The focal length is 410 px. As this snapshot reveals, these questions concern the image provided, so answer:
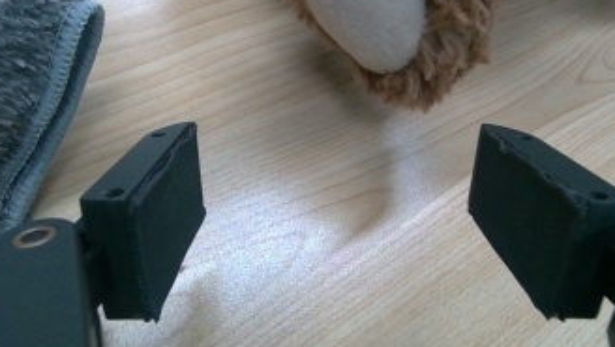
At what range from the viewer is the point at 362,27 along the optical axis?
0.121m

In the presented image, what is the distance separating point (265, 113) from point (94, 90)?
68 millimetres

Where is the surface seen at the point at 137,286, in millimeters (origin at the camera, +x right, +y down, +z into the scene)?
(-31, 20, 75)

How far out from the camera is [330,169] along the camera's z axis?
158 millimetres

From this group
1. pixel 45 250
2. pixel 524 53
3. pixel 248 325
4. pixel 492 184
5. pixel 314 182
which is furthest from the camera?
pixel 524 53

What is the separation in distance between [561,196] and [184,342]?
103 millimetres

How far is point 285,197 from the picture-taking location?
0.148 meters

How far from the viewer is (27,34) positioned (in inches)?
4.14

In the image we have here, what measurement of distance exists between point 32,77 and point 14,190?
0.113ft

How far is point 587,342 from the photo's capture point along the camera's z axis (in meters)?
0.137

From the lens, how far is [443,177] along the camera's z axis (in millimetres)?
165

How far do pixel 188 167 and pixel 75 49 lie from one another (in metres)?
0.052

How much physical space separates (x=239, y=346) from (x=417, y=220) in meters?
0.076

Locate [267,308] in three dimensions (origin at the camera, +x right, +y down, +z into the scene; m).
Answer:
(-0.012, 0.041, 0.127)

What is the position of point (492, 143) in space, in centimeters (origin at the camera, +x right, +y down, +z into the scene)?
(4.3, -0.7, 9.4)

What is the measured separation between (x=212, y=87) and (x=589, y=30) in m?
0.231

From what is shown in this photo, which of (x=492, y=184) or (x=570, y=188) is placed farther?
(x=492, y=184)

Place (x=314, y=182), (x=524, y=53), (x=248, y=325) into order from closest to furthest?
(x=248, y=325) → (x=314, y=182) → (x=524, y=53)

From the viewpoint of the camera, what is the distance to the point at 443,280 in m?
0.141

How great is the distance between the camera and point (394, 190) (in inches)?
6.20

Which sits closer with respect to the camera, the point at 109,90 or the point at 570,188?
the point at 570,188

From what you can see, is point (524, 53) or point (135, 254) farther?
point (524, 53)

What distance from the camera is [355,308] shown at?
0.131 meters
